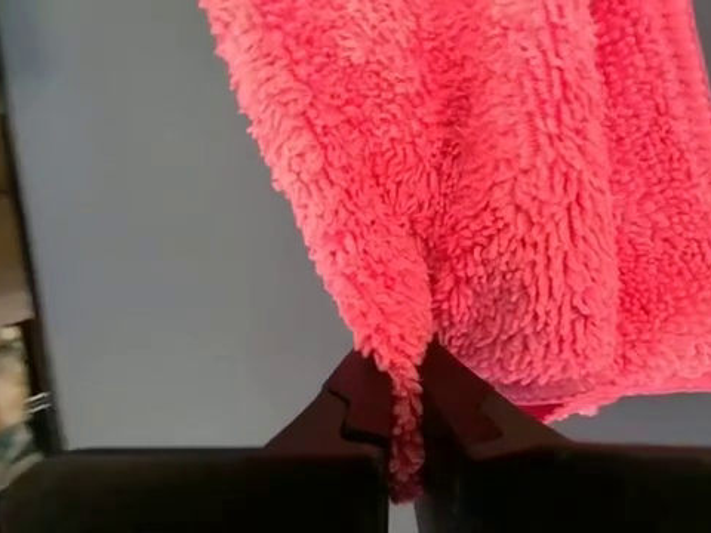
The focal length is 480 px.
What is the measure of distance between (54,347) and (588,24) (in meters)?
0.333

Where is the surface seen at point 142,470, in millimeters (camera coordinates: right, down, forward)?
(-15, 15, 33)

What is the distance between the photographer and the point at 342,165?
3.95 inches

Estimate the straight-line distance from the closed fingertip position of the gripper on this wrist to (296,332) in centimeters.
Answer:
7.5

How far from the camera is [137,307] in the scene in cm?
23.7

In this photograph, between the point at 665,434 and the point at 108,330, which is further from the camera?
the point at 108,330

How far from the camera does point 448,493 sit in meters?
0.065

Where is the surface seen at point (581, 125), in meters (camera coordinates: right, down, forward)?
(0.048, -0.030, 0.102)

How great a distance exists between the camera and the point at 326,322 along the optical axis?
16.9 centimetres

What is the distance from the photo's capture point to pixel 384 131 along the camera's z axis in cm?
10.6

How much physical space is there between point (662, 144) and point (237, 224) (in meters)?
0.139

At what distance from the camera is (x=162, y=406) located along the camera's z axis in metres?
0.241

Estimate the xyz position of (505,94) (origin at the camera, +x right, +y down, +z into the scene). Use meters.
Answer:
(0.032, -0.037, 0.104)

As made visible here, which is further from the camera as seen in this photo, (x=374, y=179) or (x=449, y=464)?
(x=374, y=179)

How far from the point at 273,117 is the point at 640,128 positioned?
0.080m

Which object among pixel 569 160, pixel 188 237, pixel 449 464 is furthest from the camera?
pixel 188 237

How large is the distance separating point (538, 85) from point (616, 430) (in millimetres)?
87

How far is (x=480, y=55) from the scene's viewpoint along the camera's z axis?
0.107 metres

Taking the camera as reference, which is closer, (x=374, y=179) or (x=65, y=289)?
(x=374, y=179)

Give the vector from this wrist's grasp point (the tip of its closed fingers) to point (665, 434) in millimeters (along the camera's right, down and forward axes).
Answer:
(68, 22, 8)

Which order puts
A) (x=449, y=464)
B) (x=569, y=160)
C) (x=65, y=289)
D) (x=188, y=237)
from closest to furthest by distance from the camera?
1. (x=449, y=464)
2. (x=569, y=160)
3. (x=188, y=237)
4. (x=65, y=289)

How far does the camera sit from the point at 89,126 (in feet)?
0.761

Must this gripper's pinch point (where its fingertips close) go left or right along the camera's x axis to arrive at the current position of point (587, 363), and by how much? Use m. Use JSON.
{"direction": "right", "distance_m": 0.044}

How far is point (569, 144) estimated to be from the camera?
0.336 ft

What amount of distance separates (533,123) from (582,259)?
1.22 inches

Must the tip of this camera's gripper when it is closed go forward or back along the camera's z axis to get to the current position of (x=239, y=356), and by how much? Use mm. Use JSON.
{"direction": "forward", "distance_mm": 91}

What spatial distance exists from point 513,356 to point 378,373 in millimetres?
41
